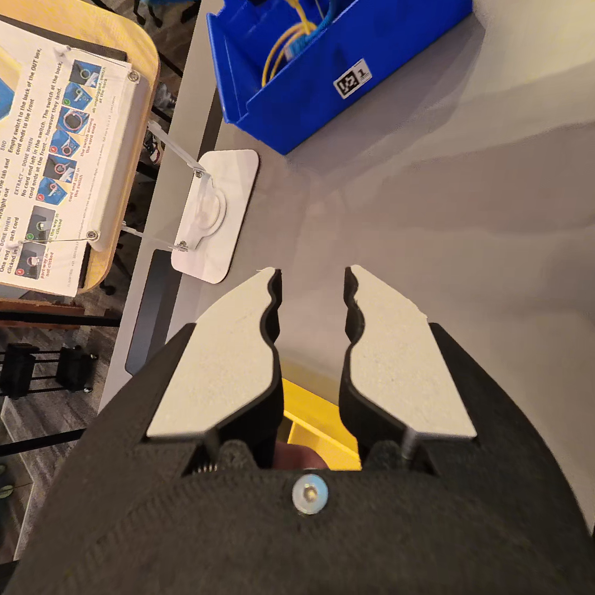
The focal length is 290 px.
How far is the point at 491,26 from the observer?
27.9 cm

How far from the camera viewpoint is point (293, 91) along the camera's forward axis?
328 mm

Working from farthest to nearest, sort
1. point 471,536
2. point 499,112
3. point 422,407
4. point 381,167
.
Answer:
1. point 381,167
2. point 499,112
3. point 422,407
4. point 471,536

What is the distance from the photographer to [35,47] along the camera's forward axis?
0.340 m

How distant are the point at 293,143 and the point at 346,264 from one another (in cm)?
19.8

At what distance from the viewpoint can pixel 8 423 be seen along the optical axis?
10.488 ft

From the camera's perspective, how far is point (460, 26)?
0.297m

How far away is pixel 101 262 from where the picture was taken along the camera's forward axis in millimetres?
359

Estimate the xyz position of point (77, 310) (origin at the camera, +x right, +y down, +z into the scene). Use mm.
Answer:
(-1768, 102, 2450)

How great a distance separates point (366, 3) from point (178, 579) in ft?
1.276

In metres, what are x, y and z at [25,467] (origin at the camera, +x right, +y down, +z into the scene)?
(-2.393, 1.503, 2.728)

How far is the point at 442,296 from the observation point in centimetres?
27.5

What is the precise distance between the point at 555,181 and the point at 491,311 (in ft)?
0.402

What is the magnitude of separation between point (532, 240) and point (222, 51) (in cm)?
44.0

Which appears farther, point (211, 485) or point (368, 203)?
point (368, 203)

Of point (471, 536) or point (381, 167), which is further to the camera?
point (381, 167)

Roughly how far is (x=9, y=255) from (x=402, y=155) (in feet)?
1.499

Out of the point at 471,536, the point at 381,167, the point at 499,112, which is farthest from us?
the point at 381,167

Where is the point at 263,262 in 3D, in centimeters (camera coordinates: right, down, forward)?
(-4.7, -5.3, 42.5)

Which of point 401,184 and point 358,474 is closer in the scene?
point 358,474

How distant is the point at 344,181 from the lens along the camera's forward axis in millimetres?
360

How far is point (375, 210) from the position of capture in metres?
0.330

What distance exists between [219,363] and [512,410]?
0.238 ft
